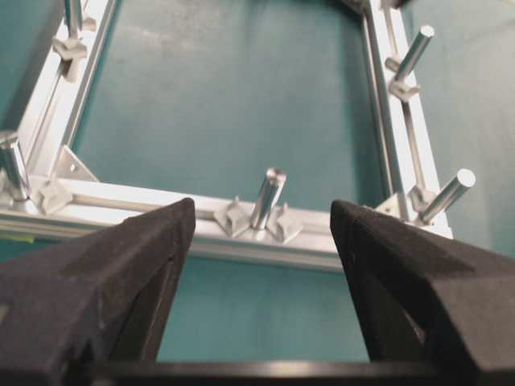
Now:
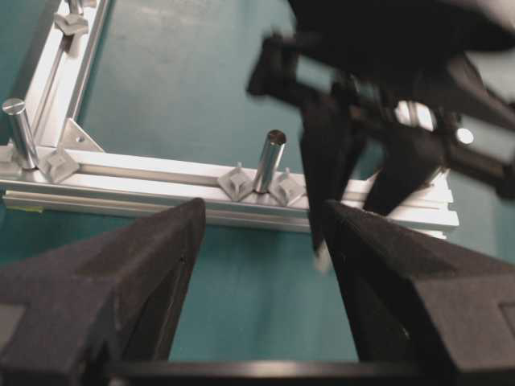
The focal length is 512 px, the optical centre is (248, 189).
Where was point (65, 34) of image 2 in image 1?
[63, 59]
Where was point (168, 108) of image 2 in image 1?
[166, 136]
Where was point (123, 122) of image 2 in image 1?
[119, 150]
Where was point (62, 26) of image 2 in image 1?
[60, 50]
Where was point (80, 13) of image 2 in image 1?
[80, 37]
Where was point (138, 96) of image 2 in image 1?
[136, 122]
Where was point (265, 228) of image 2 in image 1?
[262, 264]
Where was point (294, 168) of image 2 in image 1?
[293, 201]
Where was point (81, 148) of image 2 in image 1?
[75, 177]
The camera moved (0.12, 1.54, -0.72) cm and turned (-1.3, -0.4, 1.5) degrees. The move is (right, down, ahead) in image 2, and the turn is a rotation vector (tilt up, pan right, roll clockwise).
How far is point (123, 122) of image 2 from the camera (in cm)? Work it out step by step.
Same point in image 1: (119, 150)
Lens distortion: small
With the camera's turn undone = (119, 150) rotated by (1.3, 0.4, -1.5) degrees = (121, 142)
Disparity in y = 142 - 122 = 20 px
Pixels from centre = 142 - 189 = -47 px
Depth = (focal length * move down - pixels from centre * move ahead) / disparity = (512 * 1.54 - (-47) * (-0.72)) / 20 = (788.48 - 33.84) / 20 = 754.64 / 20 = 37.7 cm
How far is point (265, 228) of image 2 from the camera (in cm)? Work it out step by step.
Same point in image 1: (262, 264)
Lens distortion: small
With the camera's turn undone = (262, 264) rotated by (1.3, 0.4, -1.5) degrees = (267, 252)
Disparity in y = 252 - 228 = 24 px
Pixels from centre = 252 - 189 = 63 px
Depth = (focal length * move down - pixels from centre * move ahead) / disparity = (512 * 1.54 - 63 * (-0.72)) / 24 = (788.48 - (-45.36)) / 24 = 833.84 / 24 = 34.7 cm
